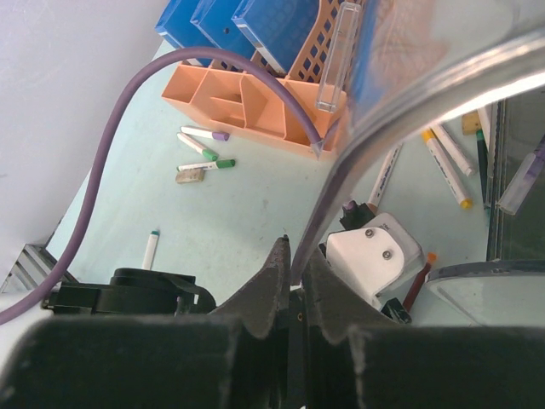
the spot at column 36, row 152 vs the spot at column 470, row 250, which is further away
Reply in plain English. As for the spot at column 36, row 152 and the spot at column 470, row 250, the farther away is the spot at column 36, row 152.
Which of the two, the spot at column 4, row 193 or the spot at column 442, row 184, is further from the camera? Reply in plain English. Of the pair the spot at column 4, row 193 and the spot at column 442, row 184, the one farther out is the spot at column 4, row 193.
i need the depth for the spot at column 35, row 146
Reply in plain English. Relative to the camera, the spot at column 35, row 146 sits at a depth of 82.6 centimeters.
